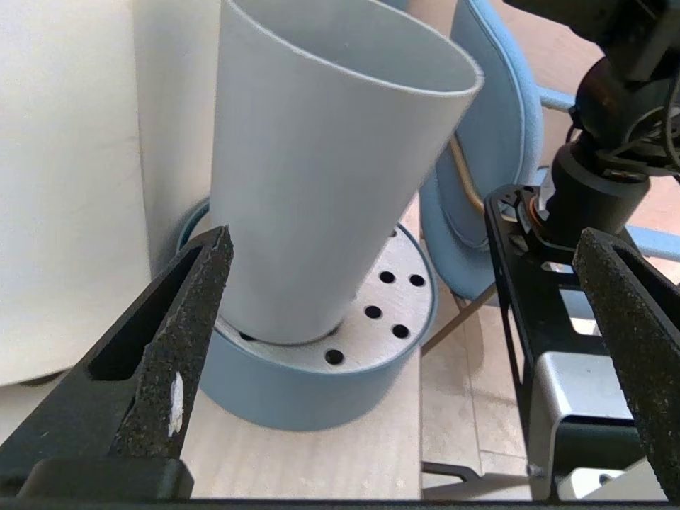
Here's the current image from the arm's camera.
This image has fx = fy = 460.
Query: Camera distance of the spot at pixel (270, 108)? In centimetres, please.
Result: 11.5cm
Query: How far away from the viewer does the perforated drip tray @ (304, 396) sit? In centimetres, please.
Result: 18.7cm
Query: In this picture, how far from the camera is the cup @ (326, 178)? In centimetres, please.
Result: 12.3cm
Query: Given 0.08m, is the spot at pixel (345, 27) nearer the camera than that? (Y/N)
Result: N
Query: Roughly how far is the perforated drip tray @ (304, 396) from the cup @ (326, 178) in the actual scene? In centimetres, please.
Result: 10.0cm
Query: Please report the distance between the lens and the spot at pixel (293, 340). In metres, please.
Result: 0.180m
